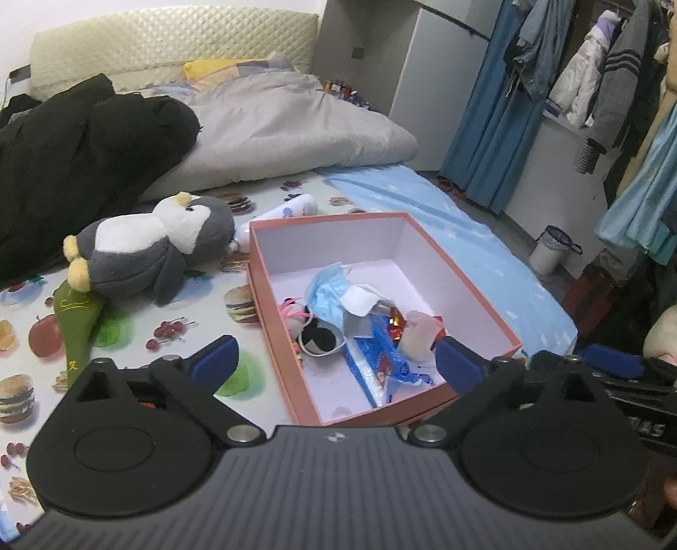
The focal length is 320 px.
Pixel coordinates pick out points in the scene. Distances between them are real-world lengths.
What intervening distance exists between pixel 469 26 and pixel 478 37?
148mm

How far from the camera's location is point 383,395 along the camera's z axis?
1.321 feet

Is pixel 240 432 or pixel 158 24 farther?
pixel 158 24

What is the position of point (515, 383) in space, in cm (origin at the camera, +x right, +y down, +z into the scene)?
(5.1, 3.4, 7.6)

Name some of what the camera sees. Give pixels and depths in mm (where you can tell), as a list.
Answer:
- green soft toy (78, 321): 348 mm
- blue face mask (330, 291): 487 mm
- open orange box (473, 305): 469 mm
- bin (550, 253): 1756 mm
- grey duvet (287, 135)
- white bottle (279, 215)

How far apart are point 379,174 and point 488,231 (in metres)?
0.39

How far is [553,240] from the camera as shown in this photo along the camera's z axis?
172.7 centimetres

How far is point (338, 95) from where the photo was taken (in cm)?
191.9

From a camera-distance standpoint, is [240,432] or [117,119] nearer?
[240,432]

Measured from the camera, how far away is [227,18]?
1326 mm

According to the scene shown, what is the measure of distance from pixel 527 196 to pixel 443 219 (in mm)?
1688

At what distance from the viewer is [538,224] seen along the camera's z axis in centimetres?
201.0

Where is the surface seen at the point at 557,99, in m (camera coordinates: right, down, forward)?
(1.110, -0.839, 1.145)

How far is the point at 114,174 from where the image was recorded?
0.48 metres

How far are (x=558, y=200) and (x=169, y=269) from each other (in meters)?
2.33

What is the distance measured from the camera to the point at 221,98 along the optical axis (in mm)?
1090

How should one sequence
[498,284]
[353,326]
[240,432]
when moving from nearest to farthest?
[240,432] → [353,326] → [498,284]

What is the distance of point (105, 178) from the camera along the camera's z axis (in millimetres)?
475
